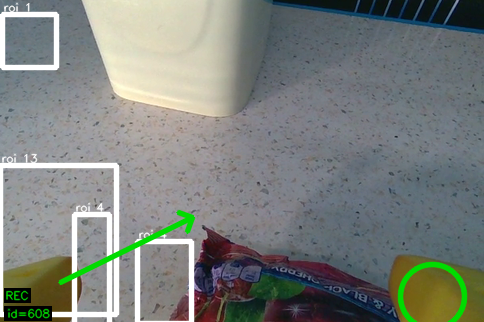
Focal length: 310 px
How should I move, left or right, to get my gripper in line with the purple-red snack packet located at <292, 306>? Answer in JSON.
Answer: {"value": "right"}
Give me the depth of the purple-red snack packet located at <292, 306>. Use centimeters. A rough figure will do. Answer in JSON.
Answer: {"value_cm": 12}
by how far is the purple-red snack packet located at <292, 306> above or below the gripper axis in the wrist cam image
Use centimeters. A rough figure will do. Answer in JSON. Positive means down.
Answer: {"down_cm": 3}
